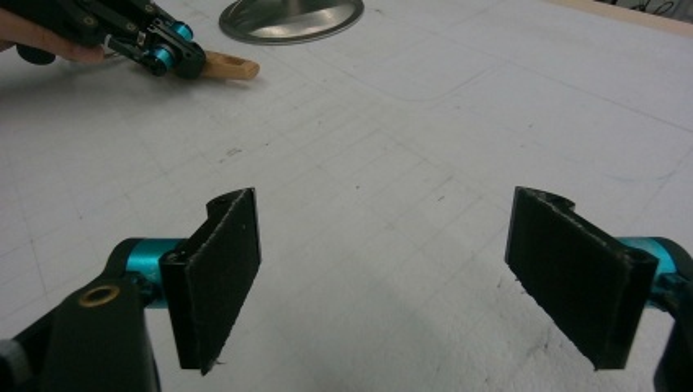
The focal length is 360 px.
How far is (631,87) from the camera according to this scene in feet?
0.798

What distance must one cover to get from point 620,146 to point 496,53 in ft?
0.409

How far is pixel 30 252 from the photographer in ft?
0.589

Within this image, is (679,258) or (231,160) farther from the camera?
(231,160)

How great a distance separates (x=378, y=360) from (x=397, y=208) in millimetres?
76

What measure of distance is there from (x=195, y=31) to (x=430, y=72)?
0.238 m

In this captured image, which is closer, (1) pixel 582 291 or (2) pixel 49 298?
(1) pixel 582 291

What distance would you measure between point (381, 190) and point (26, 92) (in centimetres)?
30.9

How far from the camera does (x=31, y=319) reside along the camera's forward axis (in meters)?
0.154

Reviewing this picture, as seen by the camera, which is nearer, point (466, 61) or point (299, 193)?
point (299, 193)

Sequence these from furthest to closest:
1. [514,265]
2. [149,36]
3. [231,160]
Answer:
[149,36]
[231,160]
[514,265]

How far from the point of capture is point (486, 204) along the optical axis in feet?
0.598

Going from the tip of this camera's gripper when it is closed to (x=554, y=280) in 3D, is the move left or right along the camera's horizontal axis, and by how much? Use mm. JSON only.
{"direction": "right", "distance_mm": 40}

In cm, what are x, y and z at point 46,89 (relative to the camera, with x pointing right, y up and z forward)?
(-24.8, 8.8, 29.2)

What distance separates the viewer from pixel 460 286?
153 mm

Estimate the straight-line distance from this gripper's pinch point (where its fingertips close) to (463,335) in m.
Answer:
0.067

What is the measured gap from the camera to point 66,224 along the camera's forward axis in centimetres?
19.1

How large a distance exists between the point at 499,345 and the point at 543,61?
23.2 centimetres

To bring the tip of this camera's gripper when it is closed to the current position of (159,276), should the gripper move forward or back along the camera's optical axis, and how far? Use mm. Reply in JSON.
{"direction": "back", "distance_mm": 41}

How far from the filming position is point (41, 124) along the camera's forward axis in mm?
257

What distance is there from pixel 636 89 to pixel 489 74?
9.6cm

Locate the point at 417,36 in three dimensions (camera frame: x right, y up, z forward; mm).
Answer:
(63, 141, 314)

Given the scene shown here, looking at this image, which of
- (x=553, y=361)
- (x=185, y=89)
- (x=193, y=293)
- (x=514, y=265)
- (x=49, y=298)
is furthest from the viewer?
(x=185, y=89)

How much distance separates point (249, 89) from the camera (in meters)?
0.271

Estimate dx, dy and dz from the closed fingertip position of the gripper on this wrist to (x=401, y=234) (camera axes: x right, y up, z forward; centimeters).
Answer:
(1.8, -1.2, 6.1)

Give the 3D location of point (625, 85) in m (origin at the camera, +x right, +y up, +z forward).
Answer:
(0.195, 0.077, 0.246)

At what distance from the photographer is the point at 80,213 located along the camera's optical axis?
0.196 m
